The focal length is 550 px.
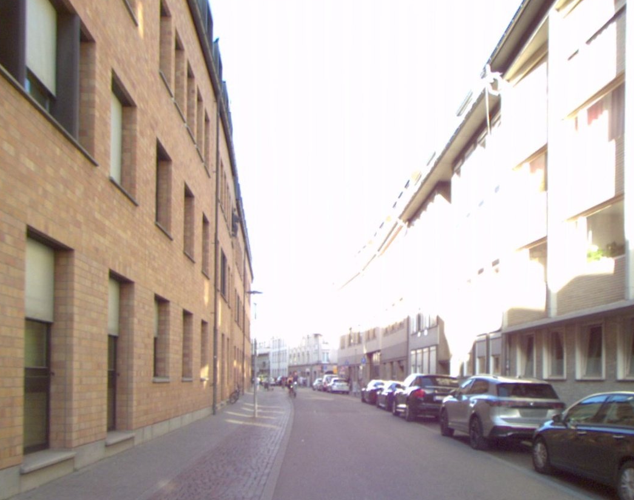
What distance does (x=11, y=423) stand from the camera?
680cm

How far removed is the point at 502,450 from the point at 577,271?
551 cm

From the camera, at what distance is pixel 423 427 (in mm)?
16892

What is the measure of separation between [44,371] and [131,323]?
3.28 metres

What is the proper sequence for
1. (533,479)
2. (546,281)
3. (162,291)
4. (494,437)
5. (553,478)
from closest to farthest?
1. (553,478)
2. (533,479)
3. (494,437)
4. (162,291)
5. (546,281)

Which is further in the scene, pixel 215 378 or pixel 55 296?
pixel 215 378

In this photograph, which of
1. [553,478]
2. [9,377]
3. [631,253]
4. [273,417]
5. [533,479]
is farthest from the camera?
[273,417]

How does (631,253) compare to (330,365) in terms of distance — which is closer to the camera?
(631,253)

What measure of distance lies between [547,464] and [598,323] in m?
6.39

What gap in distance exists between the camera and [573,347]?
47.6 ft

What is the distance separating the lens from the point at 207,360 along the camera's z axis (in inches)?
799

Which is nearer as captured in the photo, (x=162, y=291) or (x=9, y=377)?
(x=9, y=377)

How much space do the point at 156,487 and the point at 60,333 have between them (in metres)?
2.85

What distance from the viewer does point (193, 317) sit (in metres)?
17.7

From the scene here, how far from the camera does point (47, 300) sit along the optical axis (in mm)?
8647

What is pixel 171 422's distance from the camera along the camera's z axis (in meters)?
14.4

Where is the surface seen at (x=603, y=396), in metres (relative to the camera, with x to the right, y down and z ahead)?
(7.01, 3.55, 12.85)

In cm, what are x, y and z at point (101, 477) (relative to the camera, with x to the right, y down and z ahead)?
(-356, 372, 861)

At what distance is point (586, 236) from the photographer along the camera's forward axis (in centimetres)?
1426

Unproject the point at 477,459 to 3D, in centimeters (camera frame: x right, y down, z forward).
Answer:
(326, 423, 1051)

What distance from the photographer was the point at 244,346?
143ft

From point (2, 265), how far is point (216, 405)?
588 inches

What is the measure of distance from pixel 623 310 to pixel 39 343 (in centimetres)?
1107
